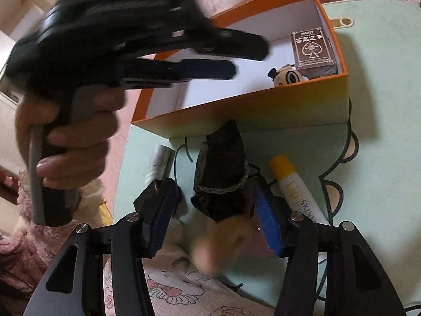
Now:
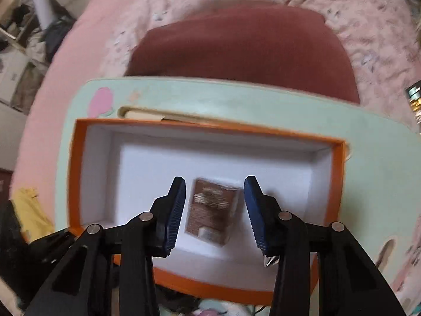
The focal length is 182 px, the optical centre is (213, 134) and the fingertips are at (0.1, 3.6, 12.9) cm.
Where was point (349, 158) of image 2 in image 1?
[351, 25]
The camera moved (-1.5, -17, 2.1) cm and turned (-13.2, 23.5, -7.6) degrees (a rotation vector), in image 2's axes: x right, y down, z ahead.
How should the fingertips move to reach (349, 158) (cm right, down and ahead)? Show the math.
Match in image 1: (351, 25)
Lens distortion: too large to triangulate
Estimated depth: about 14.5 cm
Right of the camera: about 13.7 cm
Down from the camera: about 2.4 cm
From the fingertips = (right, down, depth) - fingertips = (13.7, 2.4, 14.5) - (0.1, 3.6, 12.9) = (13.6, -1.2, 1.6) cm
Would closing now pinch that exact spot? no
